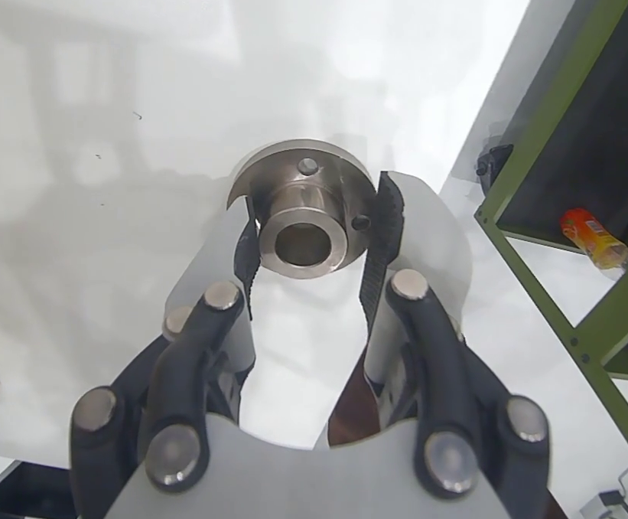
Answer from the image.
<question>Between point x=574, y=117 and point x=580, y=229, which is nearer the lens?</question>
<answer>point x=574, y=117</answer>
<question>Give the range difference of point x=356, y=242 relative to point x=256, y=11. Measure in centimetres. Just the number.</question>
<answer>3.3</answer>
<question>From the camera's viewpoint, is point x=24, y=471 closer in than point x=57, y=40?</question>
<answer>No.</answer>
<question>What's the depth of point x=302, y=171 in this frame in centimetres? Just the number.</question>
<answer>11.5</answer>
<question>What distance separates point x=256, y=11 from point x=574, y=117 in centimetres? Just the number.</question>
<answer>70.6</answer>
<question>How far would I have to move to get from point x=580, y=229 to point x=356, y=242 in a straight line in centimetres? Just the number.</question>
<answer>77.1</answer>
